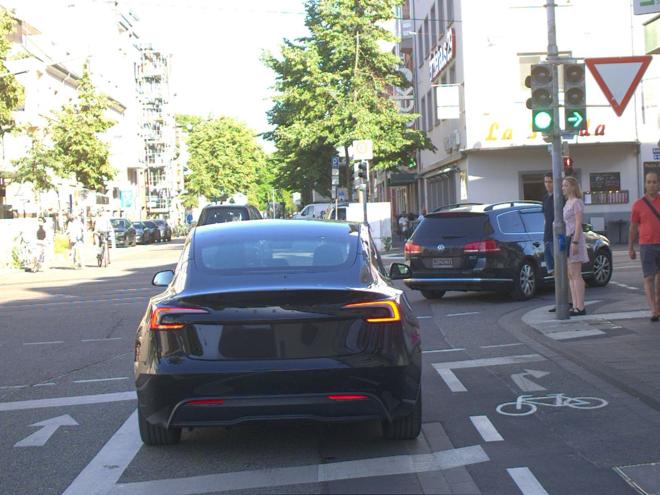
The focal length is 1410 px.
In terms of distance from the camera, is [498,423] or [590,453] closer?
[590,453]

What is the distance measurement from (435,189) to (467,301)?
148 ft

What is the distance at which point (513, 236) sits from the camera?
2047 cm

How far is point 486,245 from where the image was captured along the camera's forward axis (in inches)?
790

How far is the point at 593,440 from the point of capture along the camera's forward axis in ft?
29.5

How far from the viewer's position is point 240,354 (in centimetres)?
803

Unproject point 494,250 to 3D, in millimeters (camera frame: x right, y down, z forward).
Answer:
(2349, 41, 20103)

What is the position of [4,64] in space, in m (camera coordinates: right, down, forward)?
(-10.00, -5.59, 43.55)

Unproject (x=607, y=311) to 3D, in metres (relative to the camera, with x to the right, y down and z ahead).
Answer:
(3.59, 0.82, 18.21)

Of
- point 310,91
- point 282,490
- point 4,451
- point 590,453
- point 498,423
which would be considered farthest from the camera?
point 310,91

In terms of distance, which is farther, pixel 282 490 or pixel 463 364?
pixel 463 364

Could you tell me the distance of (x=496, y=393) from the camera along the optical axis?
11.3 m

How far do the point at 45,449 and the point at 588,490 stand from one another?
3.75 m

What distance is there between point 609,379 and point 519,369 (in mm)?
1090

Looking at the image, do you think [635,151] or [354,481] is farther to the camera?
[635,151]

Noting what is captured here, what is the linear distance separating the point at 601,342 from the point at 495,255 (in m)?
5.74

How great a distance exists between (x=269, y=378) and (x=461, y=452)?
1.57 m

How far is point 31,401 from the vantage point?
1195cm

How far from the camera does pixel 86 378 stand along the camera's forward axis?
524 inches

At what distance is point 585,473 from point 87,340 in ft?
33.6

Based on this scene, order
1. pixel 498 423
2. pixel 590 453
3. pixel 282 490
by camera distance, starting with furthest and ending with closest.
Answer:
pixel 498 423
pixel 590 453
pixel 282 490

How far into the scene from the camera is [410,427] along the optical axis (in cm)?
848

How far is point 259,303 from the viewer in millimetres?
8299
